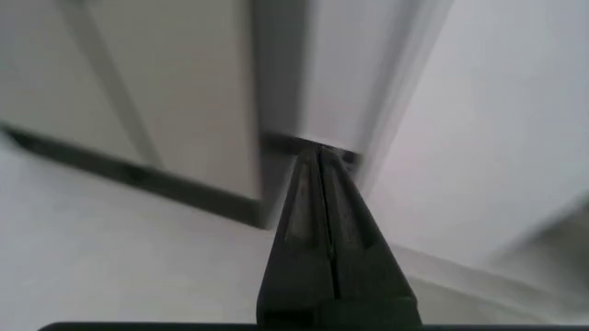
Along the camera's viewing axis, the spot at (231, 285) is 23.4 inches out.
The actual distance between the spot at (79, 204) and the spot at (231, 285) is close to 17.4 inches.
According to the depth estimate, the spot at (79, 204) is 28.6 inches from the camera.
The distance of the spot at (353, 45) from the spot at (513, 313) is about 22.9 inches.
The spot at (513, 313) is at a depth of 22.5 inches.
